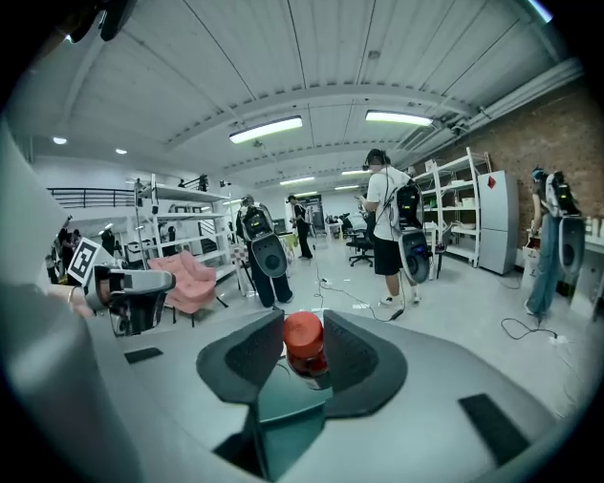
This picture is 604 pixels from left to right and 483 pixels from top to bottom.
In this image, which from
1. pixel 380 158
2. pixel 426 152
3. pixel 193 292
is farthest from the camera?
pixel 426 152

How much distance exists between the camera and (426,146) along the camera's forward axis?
2.565 m

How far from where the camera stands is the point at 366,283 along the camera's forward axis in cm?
209.1

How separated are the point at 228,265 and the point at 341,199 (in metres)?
4.486

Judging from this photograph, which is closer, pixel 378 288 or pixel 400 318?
pixel 400 318

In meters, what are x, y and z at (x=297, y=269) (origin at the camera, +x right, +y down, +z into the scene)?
(-0.096, 0.624, 3.151)

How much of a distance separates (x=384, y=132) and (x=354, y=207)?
116.70 inches

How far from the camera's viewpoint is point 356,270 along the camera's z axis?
2629 mm

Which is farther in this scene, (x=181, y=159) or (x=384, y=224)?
(x=181, y=159)

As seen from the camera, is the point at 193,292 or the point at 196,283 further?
the point at 196,283

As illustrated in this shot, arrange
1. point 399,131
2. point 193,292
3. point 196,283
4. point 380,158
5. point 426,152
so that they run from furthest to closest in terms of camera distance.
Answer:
1. point 426,152
2. point 399,131
3. point 196,283
4. point 193,292
5. point 380,158

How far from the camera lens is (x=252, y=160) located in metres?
3.693

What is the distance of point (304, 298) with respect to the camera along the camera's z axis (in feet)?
6.401

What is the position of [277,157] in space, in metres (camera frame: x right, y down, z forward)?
(-0.677, -2.329, 3.603)

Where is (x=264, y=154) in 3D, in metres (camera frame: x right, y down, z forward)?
(-1.019, -2.345, 3.454)

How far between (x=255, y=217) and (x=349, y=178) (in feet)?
14.725

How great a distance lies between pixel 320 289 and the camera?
2130mm

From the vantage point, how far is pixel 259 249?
61.56 inches

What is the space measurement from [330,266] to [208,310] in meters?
2.409

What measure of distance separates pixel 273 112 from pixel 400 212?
2483mm

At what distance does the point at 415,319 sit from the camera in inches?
45.53

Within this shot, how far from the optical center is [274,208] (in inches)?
221.26

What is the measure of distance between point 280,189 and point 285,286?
4515 millimetres
